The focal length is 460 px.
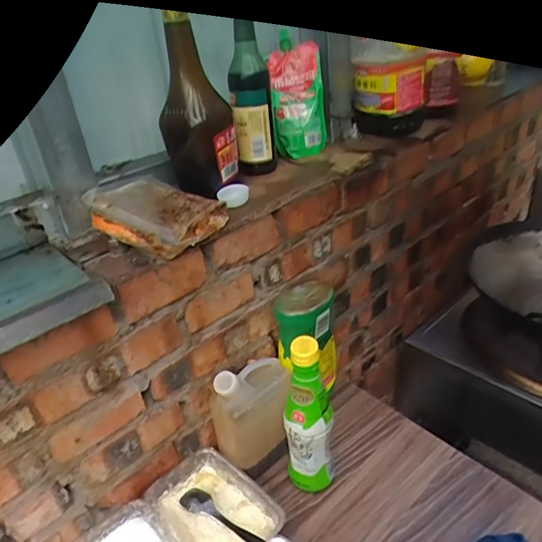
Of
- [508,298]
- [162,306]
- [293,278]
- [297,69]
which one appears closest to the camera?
[162,306]

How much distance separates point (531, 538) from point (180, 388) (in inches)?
18.88

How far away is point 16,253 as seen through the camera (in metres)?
0.58

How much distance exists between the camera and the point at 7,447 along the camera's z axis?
0.47m

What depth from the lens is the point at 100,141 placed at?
642mm

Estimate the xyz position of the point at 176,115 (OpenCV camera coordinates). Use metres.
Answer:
(-0.123, -0.201, 0.600)

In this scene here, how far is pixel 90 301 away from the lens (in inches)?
17.93

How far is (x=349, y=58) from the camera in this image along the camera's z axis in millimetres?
841

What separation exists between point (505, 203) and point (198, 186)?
850mm

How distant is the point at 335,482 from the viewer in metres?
0.66

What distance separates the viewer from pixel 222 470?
65.8 cm

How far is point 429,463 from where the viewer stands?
67.0 centimetres

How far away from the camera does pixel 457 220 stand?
1.02m

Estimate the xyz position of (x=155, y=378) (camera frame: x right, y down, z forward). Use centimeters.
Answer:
(-14.3, 13.4, 57.3)

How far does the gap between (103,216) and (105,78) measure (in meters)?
0.23

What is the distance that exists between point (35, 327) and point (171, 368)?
19.4 centimetres

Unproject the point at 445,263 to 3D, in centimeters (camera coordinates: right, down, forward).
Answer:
(38.7, -1.8, 102.5)

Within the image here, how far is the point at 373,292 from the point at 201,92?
0.47 metres

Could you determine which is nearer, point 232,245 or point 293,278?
point 232,245

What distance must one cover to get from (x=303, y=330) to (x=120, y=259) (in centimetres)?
25.8

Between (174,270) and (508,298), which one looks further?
(508,298)

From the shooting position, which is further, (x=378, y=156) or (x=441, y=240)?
(x=441, y=240)

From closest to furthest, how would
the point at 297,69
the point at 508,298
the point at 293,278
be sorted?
1. the point at 293,278
2. the point at 297,69
3. the point at 508,298
